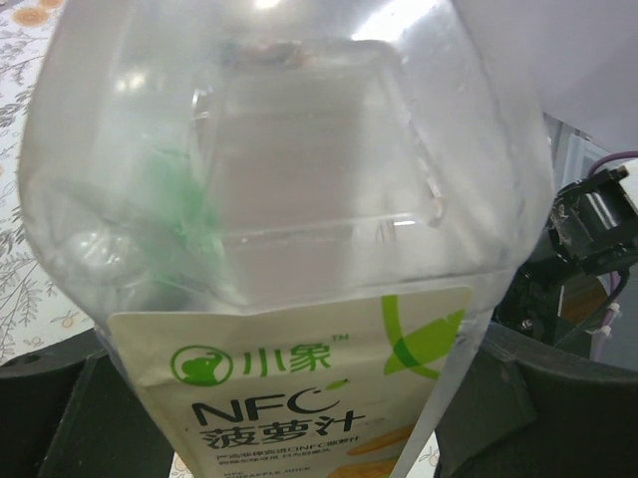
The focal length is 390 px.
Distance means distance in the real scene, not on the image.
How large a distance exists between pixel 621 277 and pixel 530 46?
0.34 m

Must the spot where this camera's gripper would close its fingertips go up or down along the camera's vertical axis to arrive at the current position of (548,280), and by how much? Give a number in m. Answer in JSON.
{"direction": "down", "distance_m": 0.025}

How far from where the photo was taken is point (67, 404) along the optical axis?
0.07 meters

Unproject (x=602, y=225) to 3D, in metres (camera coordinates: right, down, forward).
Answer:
(0.264, -0.015, 0.350)

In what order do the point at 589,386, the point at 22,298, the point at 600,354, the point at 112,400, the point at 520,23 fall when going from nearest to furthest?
1. the point at 589,386
2. the point at 112,400
3. the point at 22,298
4. the point at 600,354
5. the point at 520,23

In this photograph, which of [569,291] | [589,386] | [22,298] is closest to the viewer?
[589,386]

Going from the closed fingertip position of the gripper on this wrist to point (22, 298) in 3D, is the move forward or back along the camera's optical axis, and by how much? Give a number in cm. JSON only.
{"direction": "forward", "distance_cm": 19.5}

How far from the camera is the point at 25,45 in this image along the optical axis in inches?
19.02

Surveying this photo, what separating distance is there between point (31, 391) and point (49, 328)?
1.118 feet

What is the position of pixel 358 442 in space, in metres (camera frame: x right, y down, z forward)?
(0.008, 0.032, 0.062)

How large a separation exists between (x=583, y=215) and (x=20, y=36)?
677mm

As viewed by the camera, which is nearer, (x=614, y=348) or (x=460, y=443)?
(x=460, y=443)

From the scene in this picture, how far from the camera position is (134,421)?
90 millimetres

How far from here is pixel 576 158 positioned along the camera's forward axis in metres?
0.59

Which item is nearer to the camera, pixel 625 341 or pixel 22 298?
pixel 22 298

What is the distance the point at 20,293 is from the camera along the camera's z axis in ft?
1.13

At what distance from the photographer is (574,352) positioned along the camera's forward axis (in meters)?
0.43

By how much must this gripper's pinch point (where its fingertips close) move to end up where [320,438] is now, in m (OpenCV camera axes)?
(0.003, 0.012, -0.090)

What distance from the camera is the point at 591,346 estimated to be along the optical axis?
0.44 meters

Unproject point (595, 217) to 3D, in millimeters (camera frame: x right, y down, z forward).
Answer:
(261, -23, 354)

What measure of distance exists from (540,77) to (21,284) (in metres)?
0.71

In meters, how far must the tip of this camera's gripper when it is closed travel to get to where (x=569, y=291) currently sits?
0.44

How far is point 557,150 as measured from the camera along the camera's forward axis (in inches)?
23.14

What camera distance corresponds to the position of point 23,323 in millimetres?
335

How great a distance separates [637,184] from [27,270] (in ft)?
1.81

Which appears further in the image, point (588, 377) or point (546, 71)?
point (546, 71)
